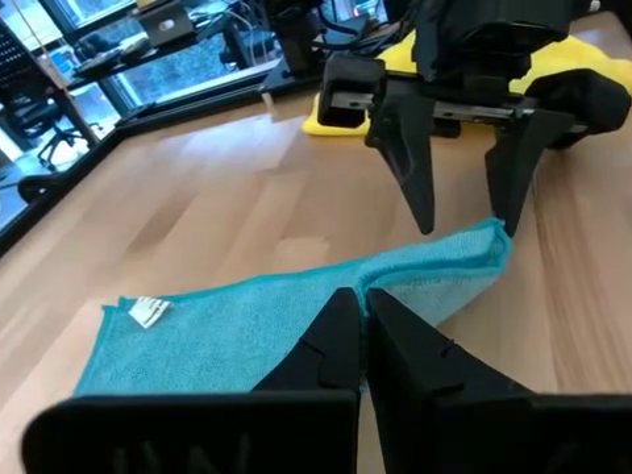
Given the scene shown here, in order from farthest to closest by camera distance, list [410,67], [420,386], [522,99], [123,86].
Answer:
[123,86] → [410,67] → [522,99] → [420,386]

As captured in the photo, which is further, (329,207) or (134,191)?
(134,191)

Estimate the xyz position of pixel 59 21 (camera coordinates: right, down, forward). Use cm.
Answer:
(-207.1, -174.0, 344.4)

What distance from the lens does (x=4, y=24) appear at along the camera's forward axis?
6.388ft

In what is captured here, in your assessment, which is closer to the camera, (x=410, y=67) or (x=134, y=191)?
(x=410, y=67)

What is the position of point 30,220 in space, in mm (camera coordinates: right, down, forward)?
(-399, -23, 596)

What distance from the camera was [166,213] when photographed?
46.6 cm

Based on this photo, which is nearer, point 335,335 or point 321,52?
point 335,335

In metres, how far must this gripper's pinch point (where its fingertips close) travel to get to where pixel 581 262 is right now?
0.184

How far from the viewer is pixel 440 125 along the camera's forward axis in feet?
0.941

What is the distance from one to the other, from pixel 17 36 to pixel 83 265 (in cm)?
215.0

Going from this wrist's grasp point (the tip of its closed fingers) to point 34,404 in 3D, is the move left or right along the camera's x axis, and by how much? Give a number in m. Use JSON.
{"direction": "left", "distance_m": 0.217}

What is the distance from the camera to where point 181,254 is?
1.288ft

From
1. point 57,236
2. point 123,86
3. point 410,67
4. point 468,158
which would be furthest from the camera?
point 123,86

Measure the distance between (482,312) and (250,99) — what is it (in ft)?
1.666

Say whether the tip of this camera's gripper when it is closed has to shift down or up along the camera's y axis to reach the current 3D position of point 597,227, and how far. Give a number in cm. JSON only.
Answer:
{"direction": "up", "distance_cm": 2.6}

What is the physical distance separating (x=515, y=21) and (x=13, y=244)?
625 millimetres

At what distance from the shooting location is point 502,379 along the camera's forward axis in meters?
0.063

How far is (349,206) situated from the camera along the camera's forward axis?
35.3cm

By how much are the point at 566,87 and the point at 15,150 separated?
482.3cm

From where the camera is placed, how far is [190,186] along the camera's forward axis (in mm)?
497

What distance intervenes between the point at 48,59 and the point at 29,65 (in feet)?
0.322

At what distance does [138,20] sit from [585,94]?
198.1 centimetres

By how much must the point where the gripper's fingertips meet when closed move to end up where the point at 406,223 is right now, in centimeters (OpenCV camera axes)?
(5.5, -3.0, 20.2)

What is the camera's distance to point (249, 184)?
446 mm

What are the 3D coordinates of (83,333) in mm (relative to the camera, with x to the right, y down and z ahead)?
(-194, 81, 355)

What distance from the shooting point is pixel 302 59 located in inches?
22.40
